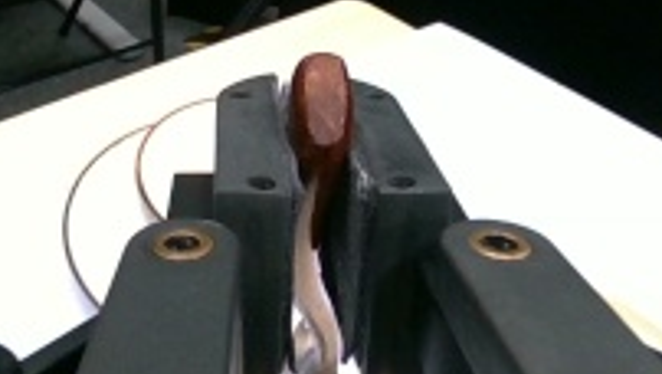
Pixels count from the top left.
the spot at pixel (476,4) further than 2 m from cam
no
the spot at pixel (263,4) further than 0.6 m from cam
yes
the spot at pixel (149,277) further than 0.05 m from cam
yes
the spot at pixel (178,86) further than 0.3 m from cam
yes
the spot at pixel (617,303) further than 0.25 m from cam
yes
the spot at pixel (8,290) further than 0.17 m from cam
yes
